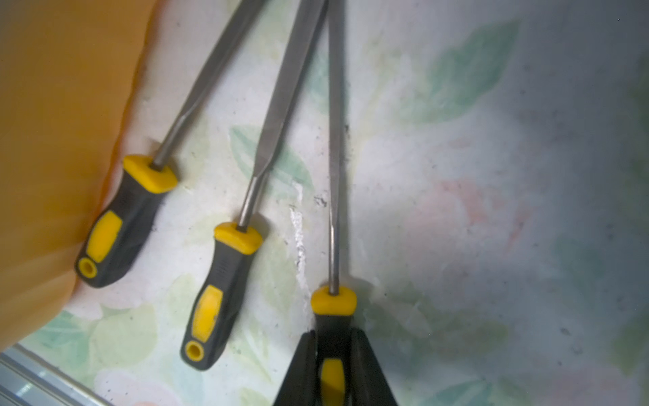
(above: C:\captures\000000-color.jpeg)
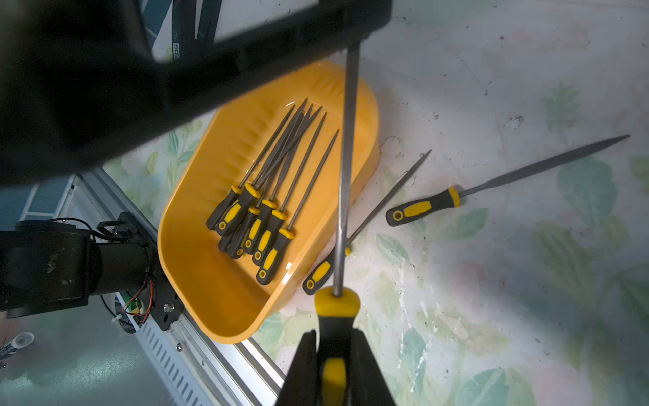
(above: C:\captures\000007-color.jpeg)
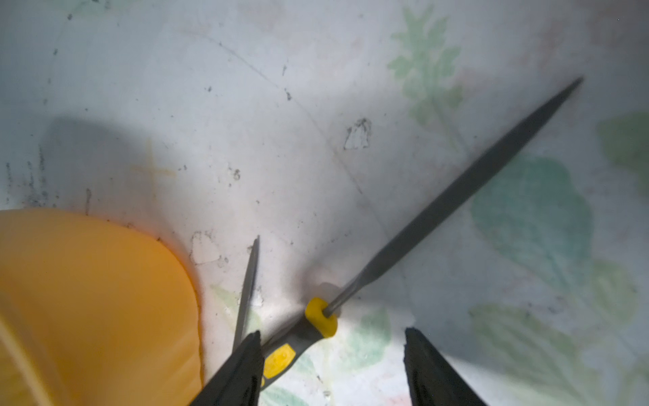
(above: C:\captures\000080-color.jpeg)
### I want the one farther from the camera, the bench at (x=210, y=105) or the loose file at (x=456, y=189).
bench

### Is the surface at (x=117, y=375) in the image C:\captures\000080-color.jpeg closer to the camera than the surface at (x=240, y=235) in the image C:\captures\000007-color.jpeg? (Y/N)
Y

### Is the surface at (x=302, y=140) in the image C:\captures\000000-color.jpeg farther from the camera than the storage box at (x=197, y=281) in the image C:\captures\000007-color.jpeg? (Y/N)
N

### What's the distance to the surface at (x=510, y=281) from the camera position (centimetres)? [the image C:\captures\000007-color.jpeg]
17.9

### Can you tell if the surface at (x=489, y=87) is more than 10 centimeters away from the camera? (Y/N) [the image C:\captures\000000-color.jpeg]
N

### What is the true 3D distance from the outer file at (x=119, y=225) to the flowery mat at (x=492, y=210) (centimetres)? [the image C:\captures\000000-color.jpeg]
13.5

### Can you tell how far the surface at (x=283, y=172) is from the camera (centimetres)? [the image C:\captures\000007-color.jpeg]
26.4

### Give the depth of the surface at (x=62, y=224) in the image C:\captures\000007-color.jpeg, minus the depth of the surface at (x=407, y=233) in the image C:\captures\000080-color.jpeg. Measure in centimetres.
16.2

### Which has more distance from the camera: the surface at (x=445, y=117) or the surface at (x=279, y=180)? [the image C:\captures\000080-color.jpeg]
surface at (x=279, y=180)

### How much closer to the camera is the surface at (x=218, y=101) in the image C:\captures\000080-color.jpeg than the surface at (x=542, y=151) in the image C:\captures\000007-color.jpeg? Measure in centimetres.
7.4

